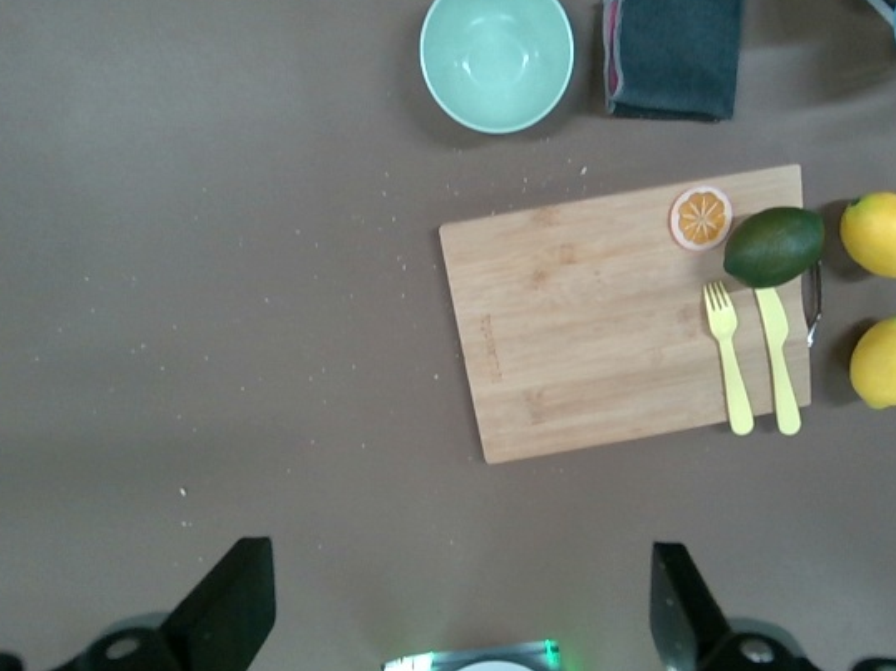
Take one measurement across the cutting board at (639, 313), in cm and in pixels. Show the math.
Actual size ≈ 23.6 cm
Edge pixels: (618, 195), (660, 432)
Apparent size = √((660 - 618)² + (432 - 195)²) = 241 px
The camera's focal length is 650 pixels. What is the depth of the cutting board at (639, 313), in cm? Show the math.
Depth = focal length · actual size / apparent size = 650 · 23.6 / 241 = 63.7 cm
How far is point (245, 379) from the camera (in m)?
0.61
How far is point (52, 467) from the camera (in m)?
0.63
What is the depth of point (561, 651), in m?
0.72
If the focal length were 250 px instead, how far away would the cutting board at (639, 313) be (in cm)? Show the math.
Depth = focal length · actual size / apparent size = 250 · 23.6 / 241 = 24.5 cm
